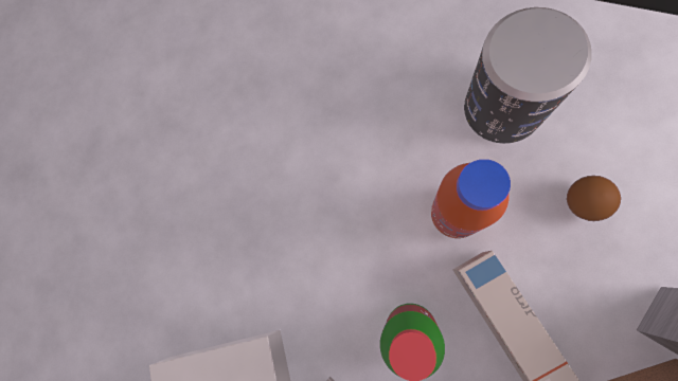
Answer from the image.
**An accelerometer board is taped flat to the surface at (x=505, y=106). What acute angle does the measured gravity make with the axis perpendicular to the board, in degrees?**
90°

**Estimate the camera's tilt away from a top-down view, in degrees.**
14°

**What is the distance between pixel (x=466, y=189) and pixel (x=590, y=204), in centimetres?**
15.7 centimeters

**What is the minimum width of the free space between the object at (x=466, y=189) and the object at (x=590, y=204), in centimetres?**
6.8 centimeters

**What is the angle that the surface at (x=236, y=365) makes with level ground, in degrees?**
0°

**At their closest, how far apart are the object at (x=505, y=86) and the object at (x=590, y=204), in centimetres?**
5.7 centimeters

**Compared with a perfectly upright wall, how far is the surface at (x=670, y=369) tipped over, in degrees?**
0°

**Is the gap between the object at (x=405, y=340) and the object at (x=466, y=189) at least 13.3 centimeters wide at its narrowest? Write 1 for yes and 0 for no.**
0

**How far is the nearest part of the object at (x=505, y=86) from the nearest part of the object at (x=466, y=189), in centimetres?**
5.2 centimeters

